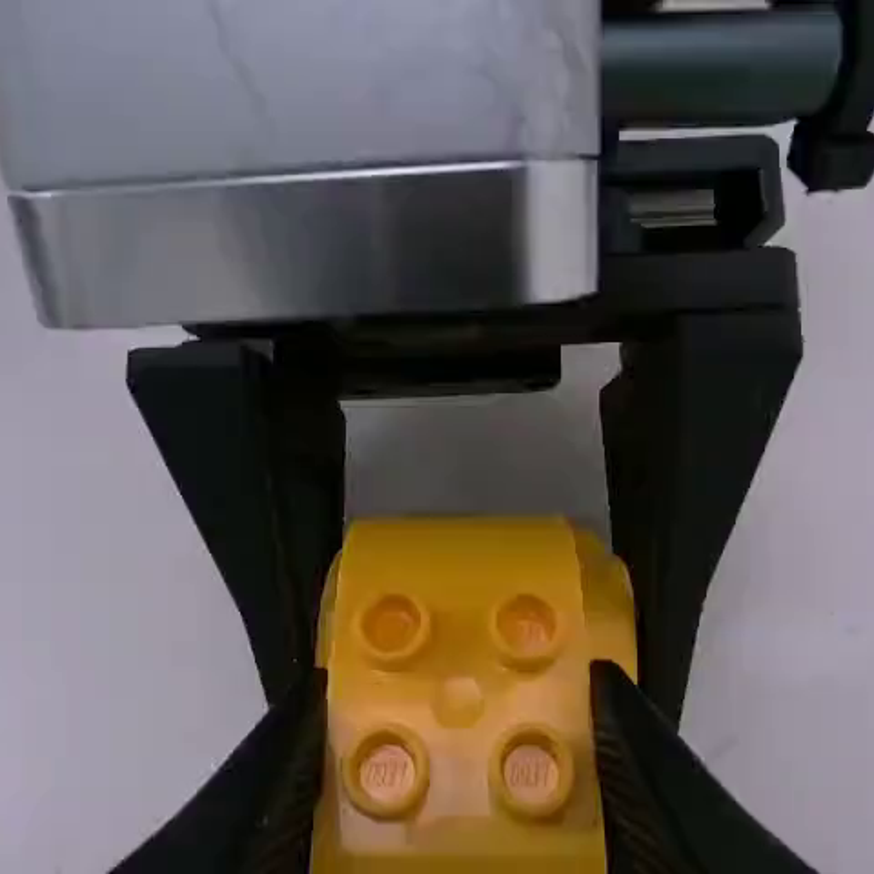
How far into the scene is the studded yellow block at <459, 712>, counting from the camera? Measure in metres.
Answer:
0.086
